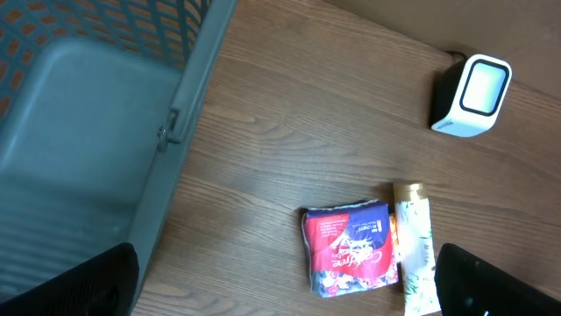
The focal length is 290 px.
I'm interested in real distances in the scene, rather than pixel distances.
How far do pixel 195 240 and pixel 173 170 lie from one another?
0.794 feet

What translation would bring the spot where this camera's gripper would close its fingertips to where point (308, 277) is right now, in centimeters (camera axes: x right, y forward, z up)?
(4.2, 36.1, -15.7)

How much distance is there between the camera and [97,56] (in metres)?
0.44

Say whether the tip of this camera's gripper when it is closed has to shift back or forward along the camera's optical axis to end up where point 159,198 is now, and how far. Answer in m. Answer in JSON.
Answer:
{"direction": "forward", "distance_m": 0.127}

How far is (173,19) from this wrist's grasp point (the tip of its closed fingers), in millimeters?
322

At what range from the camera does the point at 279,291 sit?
44.6 centimetres

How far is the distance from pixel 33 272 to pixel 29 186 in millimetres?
118

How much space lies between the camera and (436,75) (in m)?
0.55

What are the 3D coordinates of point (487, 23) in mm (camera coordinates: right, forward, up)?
(346, 474, 228)

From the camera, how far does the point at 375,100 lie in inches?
20.41

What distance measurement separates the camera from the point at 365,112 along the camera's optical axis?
51.2cm

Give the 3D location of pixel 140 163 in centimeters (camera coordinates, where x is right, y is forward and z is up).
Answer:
(-21.5, 43.0, -0.7)

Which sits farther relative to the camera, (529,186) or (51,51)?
(529,186)

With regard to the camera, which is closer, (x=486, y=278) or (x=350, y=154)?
(x=486, y=278)

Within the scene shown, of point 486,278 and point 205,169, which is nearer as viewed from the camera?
point 486,278

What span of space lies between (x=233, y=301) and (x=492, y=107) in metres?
0.53

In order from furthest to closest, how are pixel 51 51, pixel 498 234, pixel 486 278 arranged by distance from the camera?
pixel 498 234 > pixel 51 51 > pixel 486 278

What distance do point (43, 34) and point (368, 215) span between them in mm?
532

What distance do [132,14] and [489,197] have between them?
65.3cm

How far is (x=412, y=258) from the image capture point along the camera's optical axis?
433 millimetres

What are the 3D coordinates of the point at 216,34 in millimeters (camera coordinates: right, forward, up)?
(-51, 217, 95)

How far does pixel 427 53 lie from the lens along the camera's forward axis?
1.805ft

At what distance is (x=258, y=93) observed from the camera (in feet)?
1.58

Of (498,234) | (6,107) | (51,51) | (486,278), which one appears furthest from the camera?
(498,234)

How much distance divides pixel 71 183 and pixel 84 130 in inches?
3.12

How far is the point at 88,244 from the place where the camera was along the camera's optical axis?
15.82 inches

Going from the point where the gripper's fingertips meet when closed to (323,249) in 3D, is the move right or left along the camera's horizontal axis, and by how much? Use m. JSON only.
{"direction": "right", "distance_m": 0.060}
